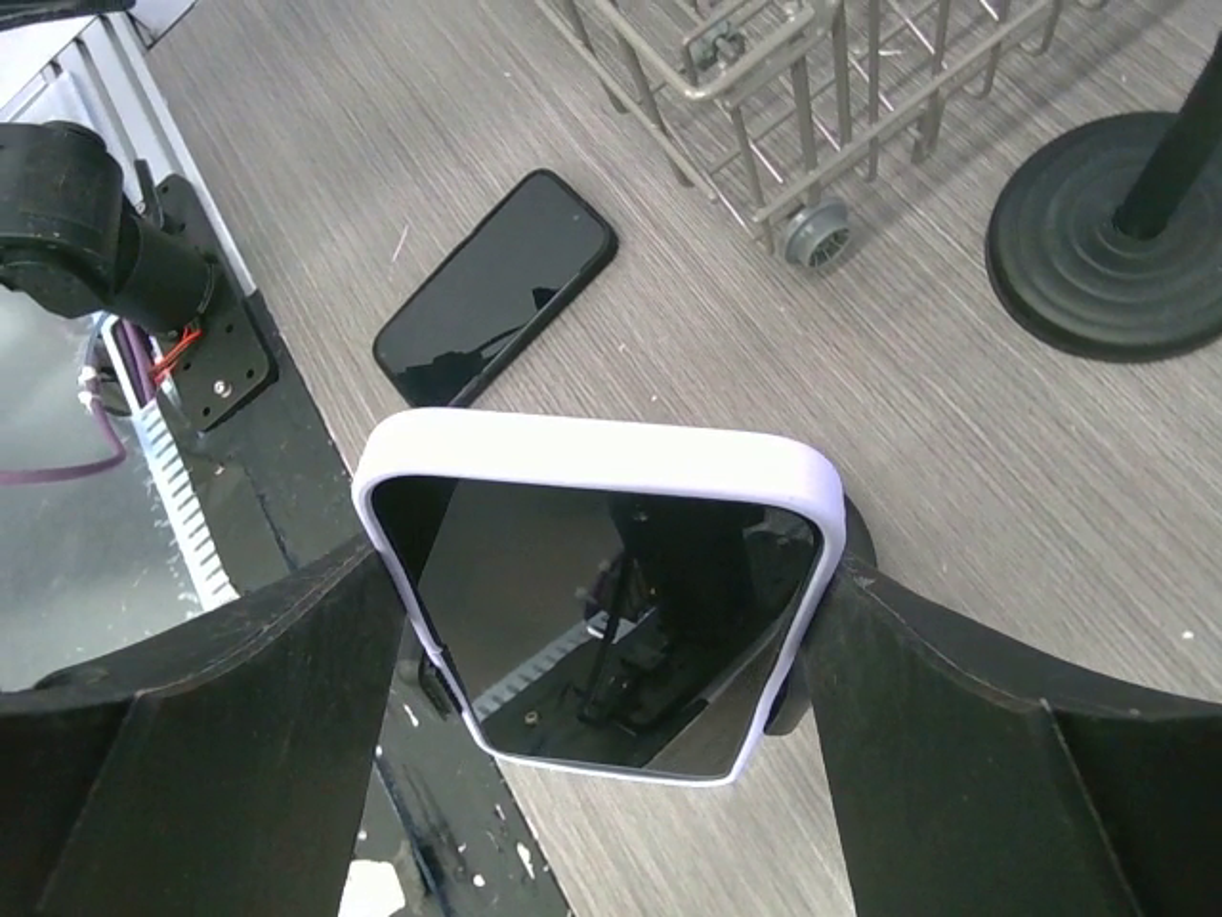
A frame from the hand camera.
How long is the phone near 545,243 physically? Answer in mm.
Answer: approximately 150 millimetres
I want to know how far the black stand near 1104,230 is from the phone near 545,243. Answer in mm.
Answer: approximately 267 millimetres
Say the depth of the black stand near 1104,230. Answer in mm.
Answer: approximately 315 millimetres
